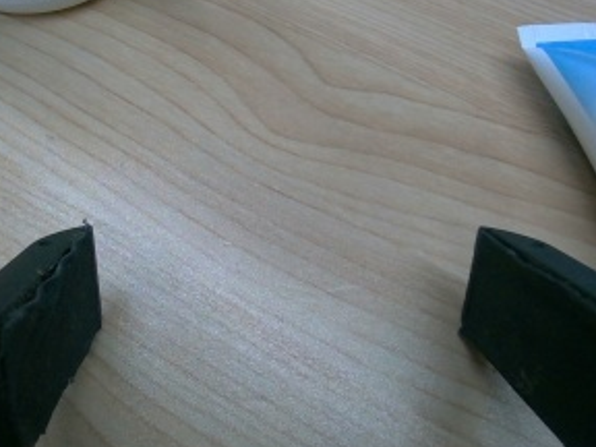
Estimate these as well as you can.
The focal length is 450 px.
I want the depth gap: how far behind the point at x=67, y=290 is the point at x=402, y=290? Roughly is fine.
37 mm
the point at x=259, y=152 further than 60 mm from cam
Write 1 for yes and 0 for no.
1
In the actual world, the point at x=383, y=143 is how far from the point at x=402, y=290? Roughly is fine.
43 mm
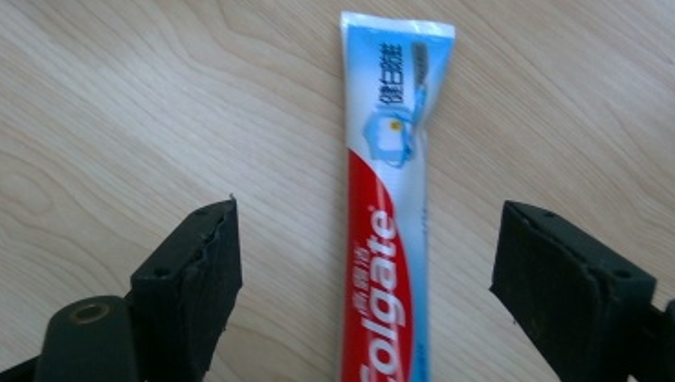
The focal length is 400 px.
I want the depth gap: how far behind the point at x=371, y=274 is the point at x=180, y=76? Roughly is fine.
40 mm
the toothpaste tube at pixel x=387, y=247 further than 400 mm from cam
Write 1 for yes and 0 for no.
0
In the actual world, the point at x=538, y=146 is how far from the toothpaste tube at pixel x=387, y=247? Roughly is fine.
120 mm
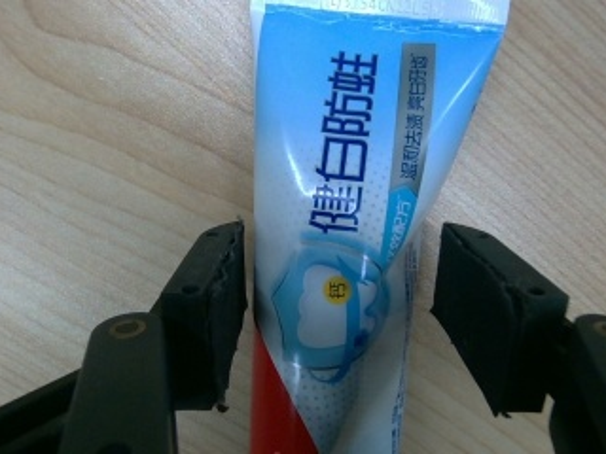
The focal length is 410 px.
I want the depth gap: how far behind the toothpaste tube at pixel x=351, y=190 is the point at x=512, y=201? Roughly is fine.
26 mm
the point at x=533, y=67 further than 240 mm from cam
Write 1 for yes and 0 for no.
0
In the actual world, the toothpaste tube at pixel x=351, y=190 is how far from the point at x=487, y=307? Roughly is fine.
35 mm
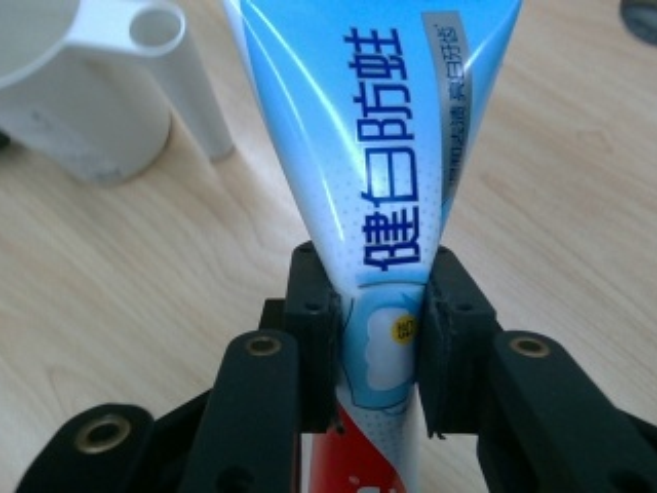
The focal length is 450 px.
I want the depth gap: how far behind the toothpaste tube at pixel x=378, y=185 is the point at x=25, y=418? Roughly is fine.
148 mm
the point at x=183, y=317 further than 600 mm from cam
Write 1 for yes and 0 for no.
0
In the actual world, the toothpaste tube at pixel x=378, y=185 is how far from the point at x=183, y=317? Roughly is fine.
185 mm
